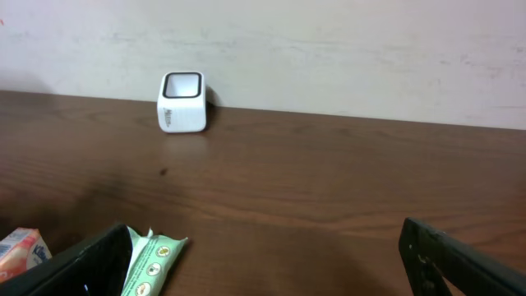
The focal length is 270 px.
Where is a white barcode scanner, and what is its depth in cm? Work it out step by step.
Position in the image: (182, 101)
Edge pixels: (157, 101), (205, 101)
Size in the image = 205 - 157 = 48 px
True size ~ 8.8 cm
Depth = focal length * true size / size in the image = 270 * 8.8 / 48 = 49.5 cm
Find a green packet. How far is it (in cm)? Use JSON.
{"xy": [156, 251], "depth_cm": 25.4}
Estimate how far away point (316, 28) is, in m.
0.525
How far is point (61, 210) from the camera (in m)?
0.333
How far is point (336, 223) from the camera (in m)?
0.325
